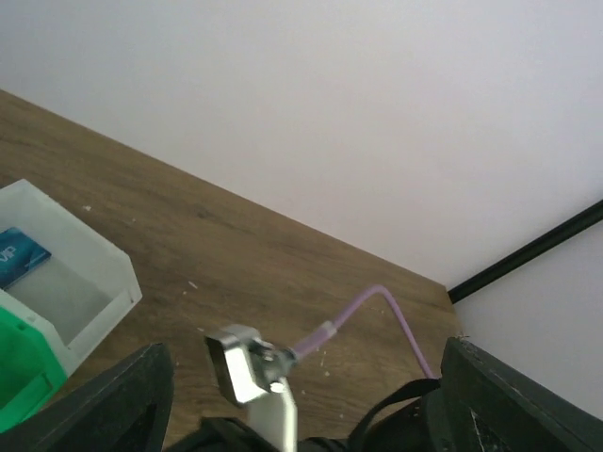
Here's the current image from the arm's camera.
- i need the depth for the white bin seen at (x=73, y=298)
Use millimeters. No need to be exact. Just the number.
= 433
- Please say if the white bin seen at (x=73, y=298) is on the left or right of the tool.
= left
